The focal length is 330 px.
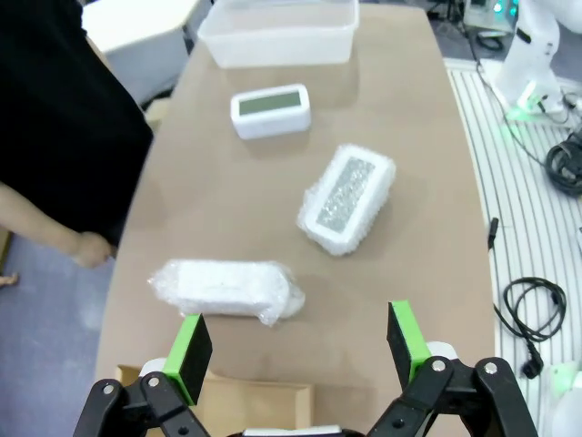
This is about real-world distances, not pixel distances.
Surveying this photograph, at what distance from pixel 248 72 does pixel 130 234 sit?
0.414 m

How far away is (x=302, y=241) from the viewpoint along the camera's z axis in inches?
18.99

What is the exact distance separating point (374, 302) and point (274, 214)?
19.9 centimetres

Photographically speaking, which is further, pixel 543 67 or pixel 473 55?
pixel 473 55

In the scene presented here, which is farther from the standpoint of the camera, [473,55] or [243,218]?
[473,55]

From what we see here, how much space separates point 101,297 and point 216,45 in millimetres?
1420

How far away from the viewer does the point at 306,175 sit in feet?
1.737

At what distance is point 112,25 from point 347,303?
1.250m

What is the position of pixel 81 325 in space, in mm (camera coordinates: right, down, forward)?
(-1110, 531, 1423)

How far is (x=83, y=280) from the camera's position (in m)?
1.529

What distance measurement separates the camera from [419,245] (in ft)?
1.494

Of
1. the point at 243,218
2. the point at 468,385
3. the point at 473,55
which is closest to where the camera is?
the point at 468,385

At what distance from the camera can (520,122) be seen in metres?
0.678

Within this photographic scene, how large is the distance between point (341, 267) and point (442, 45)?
2087 millimetres

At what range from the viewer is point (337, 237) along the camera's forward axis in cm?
42.1

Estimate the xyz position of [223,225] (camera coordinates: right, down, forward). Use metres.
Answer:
(-0.110, 0.002, 0.510)

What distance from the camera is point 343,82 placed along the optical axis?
0.611 metres

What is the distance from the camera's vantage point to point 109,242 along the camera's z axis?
716 mm

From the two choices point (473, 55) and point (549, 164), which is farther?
point (473, 55)

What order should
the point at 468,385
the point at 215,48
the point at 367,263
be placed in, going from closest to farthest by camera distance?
1. the point at 468,385
2. the point at 367,263
3. the point at 215,48

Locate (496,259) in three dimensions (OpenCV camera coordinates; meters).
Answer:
(0.391, 0.068, 0.554)

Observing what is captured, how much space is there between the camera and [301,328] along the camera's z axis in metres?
0.430

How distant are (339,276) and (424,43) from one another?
1.893ft
